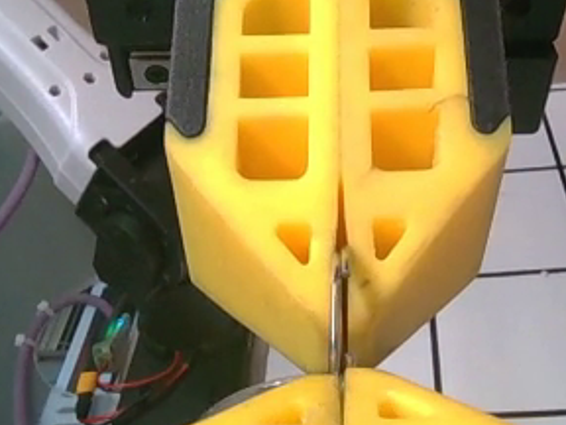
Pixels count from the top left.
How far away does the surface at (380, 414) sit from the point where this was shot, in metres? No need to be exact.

0.08

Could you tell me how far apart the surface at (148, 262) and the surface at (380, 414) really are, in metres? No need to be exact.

0.32

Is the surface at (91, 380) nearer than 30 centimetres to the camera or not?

no

